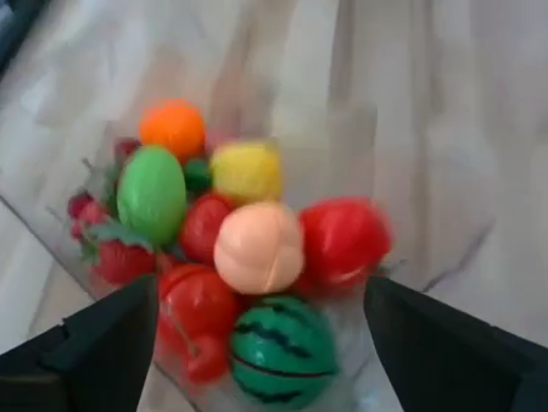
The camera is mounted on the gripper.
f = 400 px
> Would shifting the small red tomato at column 347, row 244 to the left, in the camera's view, reduce its clearance from the red cherry at column 206, row 361?
[A] no
[B] yes
[B]
> Would moving the small red tomato at column 347, row 244 a bit to the right, as the camera sees it, bring it sideways closer to the red cherry at column 206, row 361?
[A] no
[B] yes
[A]
> Suppose a haze effect is added that grows stronger toward the bottom of the picture; which of the small red tomato at column 347, row 244 or the red cherry at column 206, row 361 looks hazier?
[A] the small red tomato
[B] the red cherry
[B]
